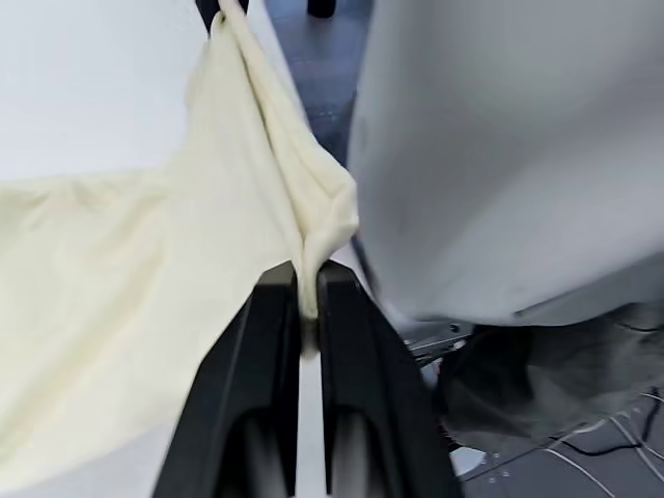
Q: distance between pixel x=297, y=143 and pixel x=47, y=349 (inches)? 7.7
Tell me how far into the scene pixel x=212, y=383 sits, measured from the camera. Measure in inches. 2.4
In three-dimensional space, how far apart are pixel x=212, y=383 and pixel x=250, y=353 (inches)? 0.3
What distance is pixel x=250, y=353 from the camera at (inches)? 2.4
How far are pixel x=311, y=336 and pixel x=253, y=47 from each other (inches)? 5.1
Find the depth of pixel x=311, y=336. Measure in inches. 3.2
